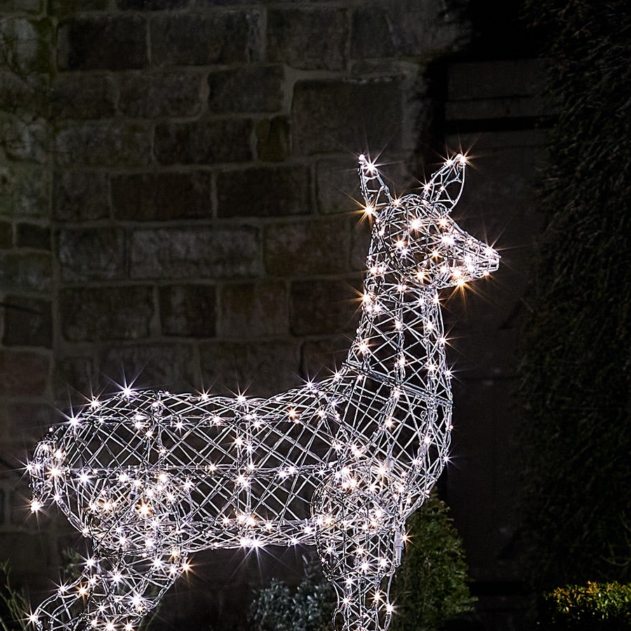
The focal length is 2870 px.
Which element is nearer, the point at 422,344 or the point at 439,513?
the point at 422,344

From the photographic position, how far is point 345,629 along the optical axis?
33.1 feet

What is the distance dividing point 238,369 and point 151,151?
1566 mm

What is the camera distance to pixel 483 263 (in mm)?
9719

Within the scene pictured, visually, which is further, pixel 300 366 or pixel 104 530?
pixel 300 366

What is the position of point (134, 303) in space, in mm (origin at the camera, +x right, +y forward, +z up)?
(-1153, 18352, 74)

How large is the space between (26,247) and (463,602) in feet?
14.6

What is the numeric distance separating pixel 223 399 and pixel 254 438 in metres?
0.18

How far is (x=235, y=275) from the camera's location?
18.1m

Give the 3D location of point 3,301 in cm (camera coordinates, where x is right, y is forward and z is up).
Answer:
(-197, 1815, 9)

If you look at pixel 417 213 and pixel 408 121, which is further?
pixel 408 121

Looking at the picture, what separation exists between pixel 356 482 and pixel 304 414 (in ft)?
0.97

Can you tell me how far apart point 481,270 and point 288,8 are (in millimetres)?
8630

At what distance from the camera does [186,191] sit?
60.0ft

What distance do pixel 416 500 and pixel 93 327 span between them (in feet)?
28.8

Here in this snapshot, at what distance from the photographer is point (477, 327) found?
17.2 meters

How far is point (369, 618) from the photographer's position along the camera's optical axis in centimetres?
998

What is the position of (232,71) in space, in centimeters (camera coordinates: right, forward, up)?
(-53, 1826, 155)

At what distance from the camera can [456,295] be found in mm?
17475

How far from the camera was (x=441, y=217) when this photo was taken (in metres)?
9.86

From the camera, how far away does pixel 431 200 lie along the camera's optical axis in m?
10.1
